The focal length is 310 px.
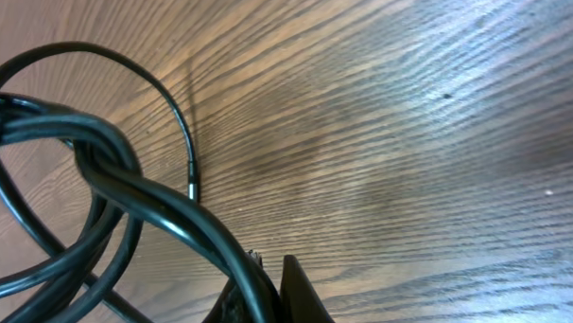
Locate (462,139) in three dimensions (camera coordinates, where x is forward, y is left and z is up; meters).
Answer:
(0.126, -0.072, 0.009)

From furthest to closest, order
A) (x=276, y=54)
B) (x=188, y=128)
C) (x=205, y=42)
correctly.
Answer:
(x=188, y=128), (x=205, y=42), (x=276, y=54)

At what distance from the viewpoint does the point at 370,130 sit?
0.147 metres

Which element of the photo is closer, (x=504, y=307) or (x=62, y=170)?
(x=504, y=307)

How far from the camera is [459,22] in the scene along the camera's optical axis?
0.388 ft

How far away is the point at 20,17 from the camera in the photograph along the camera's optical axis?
14.02 inches

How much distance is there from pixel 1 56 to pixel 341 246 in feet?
1.784

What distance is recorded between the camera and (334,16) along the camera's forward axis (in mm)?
145

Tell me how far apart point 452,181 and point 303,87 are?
3.29 inches

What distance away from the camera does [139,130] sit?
257mm

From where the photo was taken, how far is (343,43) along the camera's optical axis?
14.5 centimetres

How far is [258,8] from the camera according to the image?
167 mm

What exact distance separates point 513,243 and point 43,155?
1.652ft

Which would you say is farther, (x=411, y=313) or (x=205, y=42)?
(x=205, y=42)

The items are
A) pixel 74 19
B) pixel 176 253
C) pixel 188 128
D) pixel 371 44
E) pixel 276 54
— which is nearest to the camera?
pixel 371 44

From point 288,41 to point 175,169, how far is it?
13.7cm

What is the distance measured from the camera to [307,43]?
0.510ft

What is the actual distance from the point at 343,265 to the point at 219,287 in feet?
0.377

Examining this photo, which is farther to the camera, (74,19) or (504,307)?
(74,19)

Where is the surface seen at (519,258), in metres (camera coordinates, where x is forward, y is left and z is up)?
(0.124, -0.092, -0.038)

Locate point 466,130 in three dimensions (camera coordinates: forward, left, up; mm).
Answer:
(125, -72, 13)

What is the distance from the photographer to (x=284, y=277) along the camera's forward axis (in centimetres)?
7.8

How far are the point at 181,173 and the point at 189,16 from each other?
0.113m
